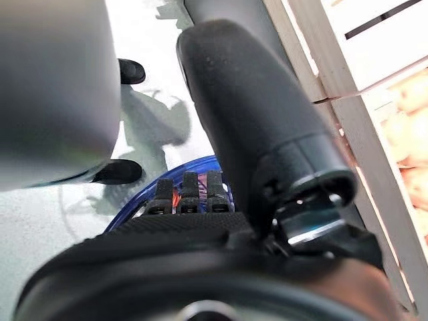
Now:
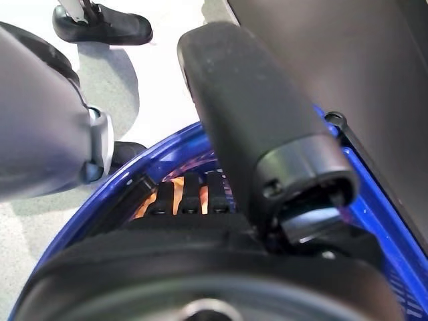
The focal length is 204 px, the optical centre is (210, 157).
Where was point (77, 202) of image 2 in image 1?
[89, 209]
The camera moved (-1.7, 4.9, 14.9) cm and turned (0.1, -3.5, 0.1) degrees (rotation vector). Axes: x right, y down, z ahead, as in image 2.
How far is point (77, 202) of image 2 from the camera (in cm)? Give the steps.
Match in image 1: (89, 209)
Lens distortion: small
With the camera's turn undone = (89, 209) rotated by (-0.1, 3.5, -0.1) degrees = (105, 208)
Disparity in x = 105 - 77 = 28 px
Pixels from centre = 105 - 210 = -105 px
Depth = (focal length * move right - pixels from centre * move ahead) / disparity = (204 * (-1.7) - (-105) * 14.9) / 28 = (-346.8 - (-1564.5)) / 28 = 1217.7 / 28 = 43.5 cm
